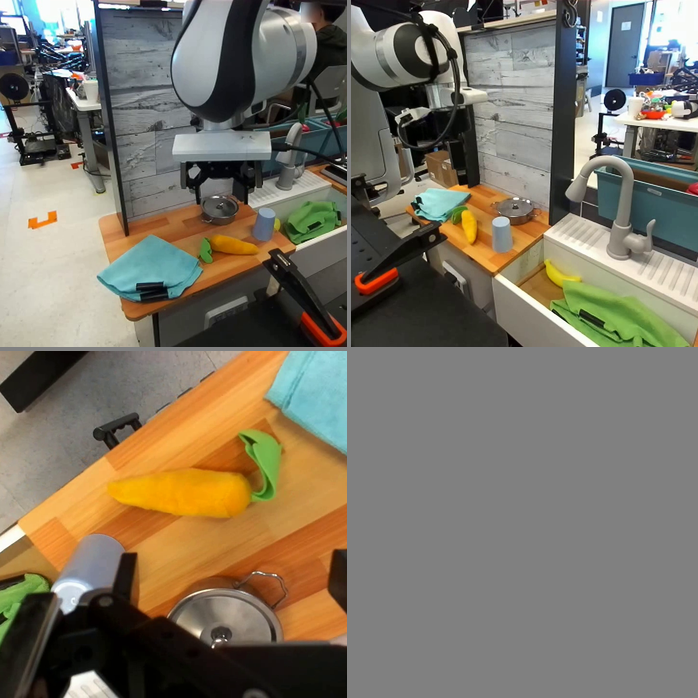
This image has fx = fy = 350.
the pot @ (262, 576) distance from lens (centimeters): 30.4
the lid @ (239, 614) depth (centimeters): 28.6
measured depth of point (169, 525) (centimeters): 30.0
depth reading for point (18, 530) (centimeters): 33.6
